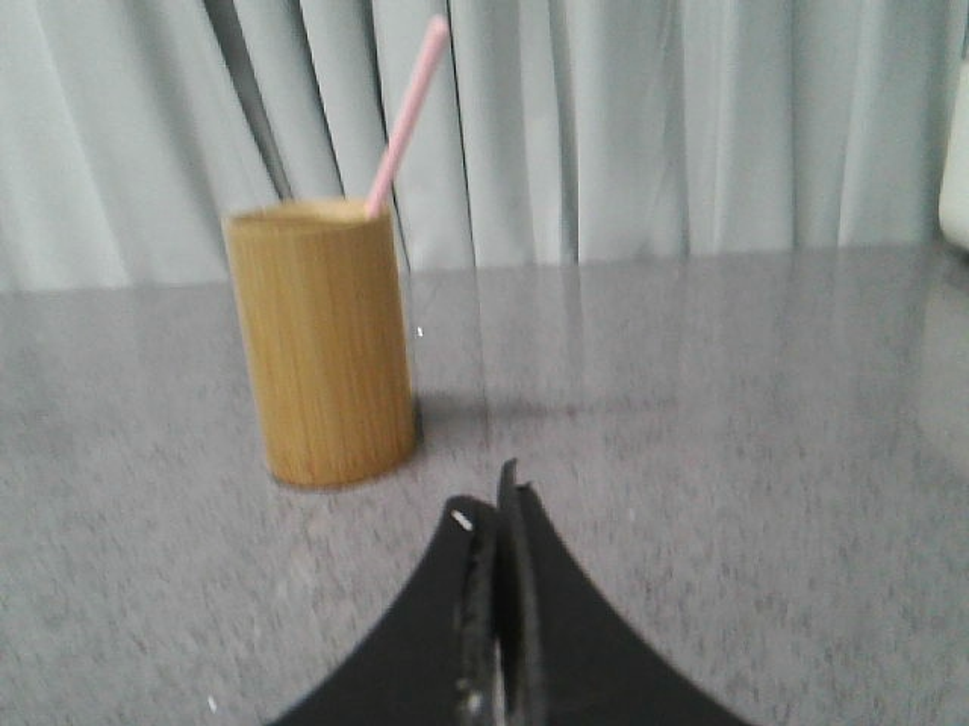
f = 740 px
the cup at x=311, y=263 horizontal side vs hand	left
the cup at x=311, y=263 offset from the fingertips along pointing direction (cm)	23.2
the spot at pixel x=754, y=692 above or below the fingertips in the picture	below
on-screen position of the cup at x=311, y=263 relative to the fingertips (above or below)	above
